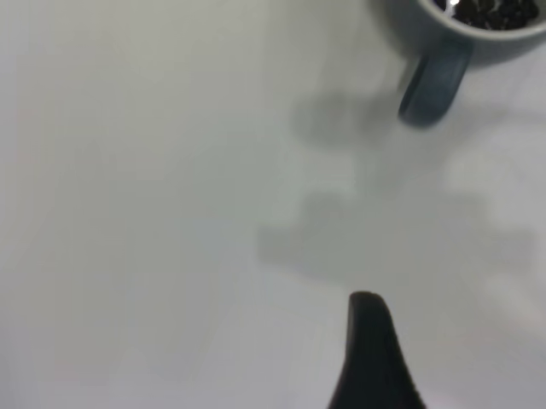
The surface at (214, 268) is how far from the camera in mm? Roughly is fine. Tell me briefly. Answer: The surface at (214, 268) sits 348 mm from the camera.
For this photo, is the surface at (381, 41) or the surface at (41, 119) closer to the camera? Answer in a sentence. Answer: Between the surface at (381, 41) and the surface at (41, 119), the one more in the foreground is the surface at (381, 41).
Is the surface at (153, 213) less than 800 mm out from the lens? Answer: Yep.
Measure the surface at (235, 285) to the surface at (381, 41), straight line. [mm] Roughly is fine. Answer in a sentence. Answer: The estimated distance from the surface at (381, 41) to the surface at (235, 285) is 177 mm.
